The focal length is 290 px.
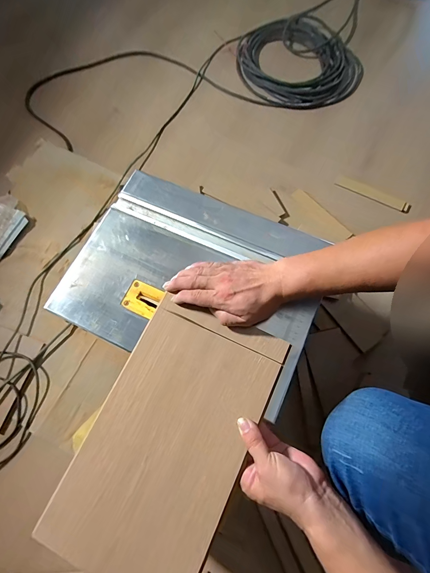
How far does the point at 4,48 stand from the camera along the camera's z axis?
1247 millimetres

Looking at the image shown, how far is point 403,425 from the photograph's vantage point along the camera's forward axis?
1.046 feet

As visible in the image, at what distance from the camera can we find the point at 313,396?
0.641m

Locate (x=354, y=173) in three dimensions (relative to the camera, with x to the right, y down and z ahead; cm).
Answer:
(69.8, -56.4, 143.4)

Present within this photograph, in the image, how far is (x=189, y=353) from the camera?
424 millimetres

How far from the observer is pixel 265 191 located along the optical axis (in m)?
0.834

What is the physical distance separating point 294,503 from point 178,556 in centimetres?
15.7

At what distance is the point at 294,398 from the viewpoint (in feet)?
2.117

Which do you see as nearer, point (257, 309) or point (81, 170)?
point (257, 309)

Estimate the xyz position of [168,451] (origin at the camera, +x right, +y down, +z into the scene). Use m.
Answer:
(-0.061, 0.220, 0.387)

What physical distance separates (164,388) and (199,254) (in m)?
0.217

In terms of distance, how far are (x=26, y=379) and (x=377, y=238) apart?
80.3 cm

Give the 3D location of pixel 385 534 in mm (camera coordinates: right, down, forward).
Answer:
(194, 282, 328)

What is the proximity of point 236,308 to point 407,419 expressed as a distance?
234 mm

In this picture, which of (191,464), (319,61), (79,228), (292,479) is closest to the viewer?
(292,479)

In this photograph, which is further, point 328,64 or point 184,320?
point 328,64

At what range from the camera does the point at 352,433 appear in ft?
1.103

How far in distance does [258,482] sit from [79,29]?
157.1 cm

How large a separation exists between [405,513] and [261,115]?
3.456ft

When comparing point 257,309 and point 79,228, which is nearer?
point 257,309

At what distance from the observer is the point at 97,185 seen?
0.877 meters

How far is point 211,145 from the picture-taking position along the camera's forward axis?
871mm

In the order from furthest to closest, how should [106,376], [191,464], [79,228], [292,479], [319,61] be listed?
1. [319,61]
2. [79,228]
3. [106,376]
4. [191,464]
5. [292,479]
